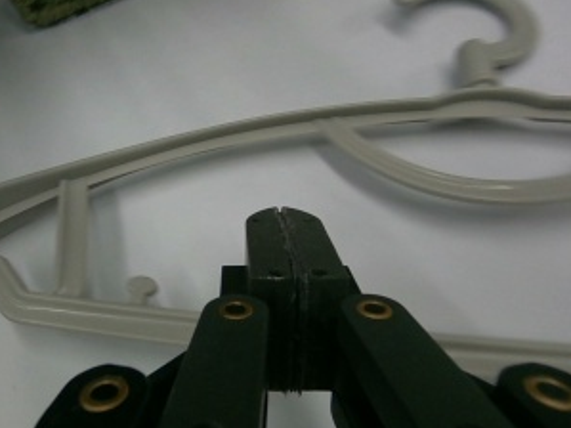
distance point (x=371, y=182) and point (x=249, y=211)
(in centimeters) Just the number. 4.7
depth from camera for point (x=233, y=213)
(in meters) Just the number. 0.156
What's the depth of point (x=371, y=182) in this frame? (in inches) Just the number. 6.3
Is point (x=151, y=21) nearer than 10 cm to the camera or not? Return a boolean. false
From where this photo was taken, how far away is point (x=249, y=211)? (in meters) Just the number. 0.156
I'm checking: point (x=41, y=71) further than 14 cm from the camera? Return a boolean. true
